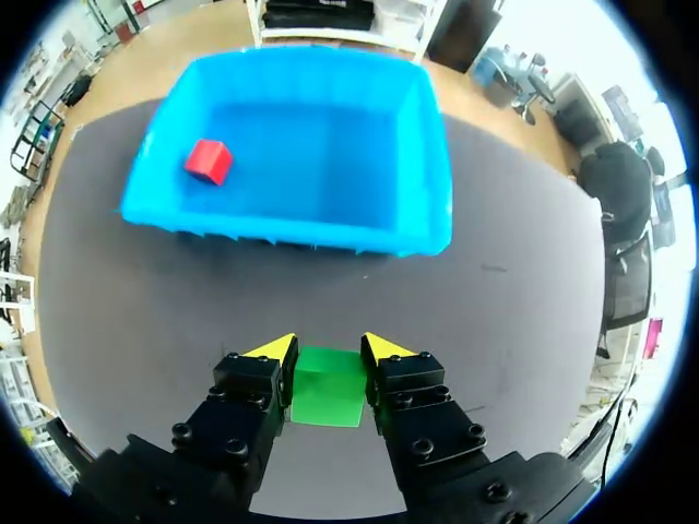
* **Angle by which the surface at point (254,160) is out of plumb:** 89 degrees
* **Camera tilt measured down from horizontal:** 81 degrees
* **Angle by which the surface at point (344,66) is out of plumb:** 4 degrees
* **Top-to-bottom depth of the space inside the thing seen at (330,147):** 6.9 cm
